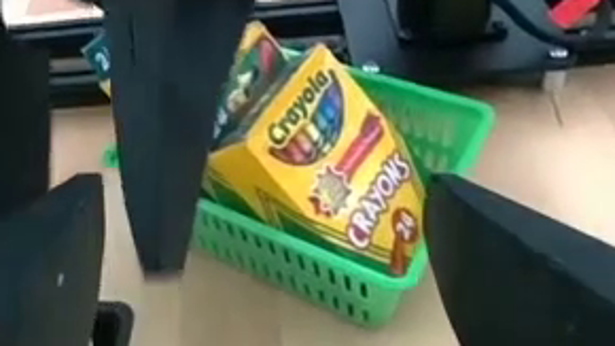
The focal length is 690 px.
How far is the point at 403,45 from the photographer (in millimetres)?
418

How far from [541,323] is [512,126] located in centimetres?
33.2

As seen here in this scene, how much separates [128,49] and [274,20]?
0.318 metres

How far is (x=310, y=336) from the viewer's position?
31.6 centimetres

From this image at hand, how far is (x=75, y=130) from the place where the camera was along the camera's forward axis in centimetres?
41.2

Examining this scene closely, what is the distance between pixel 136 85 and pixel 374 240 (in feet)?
0.604

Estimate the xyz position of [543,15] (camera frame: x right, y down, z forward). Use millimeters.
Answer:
(137, -93, 418)

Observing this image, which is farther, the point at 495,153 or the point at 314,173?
the point at 495,153

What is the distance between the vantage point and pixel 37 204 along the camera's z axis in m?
0.088

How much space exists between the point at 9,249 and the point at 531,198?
326mm

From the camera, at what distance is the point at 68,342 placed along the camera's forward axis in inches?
3.36

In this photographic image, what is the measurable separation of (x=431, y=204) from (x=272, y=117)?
0.185 meters

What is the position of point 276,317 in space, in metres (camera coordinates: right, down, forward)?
(-0.015, 0.064, 0.323)

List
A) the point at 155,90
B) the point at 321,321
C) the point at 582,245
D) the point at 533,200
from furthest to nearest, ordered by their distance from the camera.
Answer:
the point at 533,200 → the point at 321,321 → the point at 155,90 → the point at 582,245

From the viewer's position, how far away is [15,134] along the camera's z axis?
158 millimetres

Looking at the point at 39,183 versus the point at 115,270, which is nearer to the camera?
the point at 39,183

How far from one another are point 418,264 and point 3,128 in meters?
0.174

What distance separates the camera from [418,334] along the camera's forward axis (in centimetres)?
31.6

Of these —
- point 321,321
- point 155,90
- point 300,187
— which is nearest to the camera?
point 155,90

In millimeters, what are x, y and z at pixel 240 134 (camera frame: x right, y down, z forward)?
(-28, -16, 284)

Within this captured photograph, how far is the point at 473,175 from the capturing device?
1.239ft

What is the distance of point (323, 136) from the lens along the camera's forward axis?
1.003ft

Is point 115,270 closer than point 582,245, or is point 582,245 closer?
point 582,245
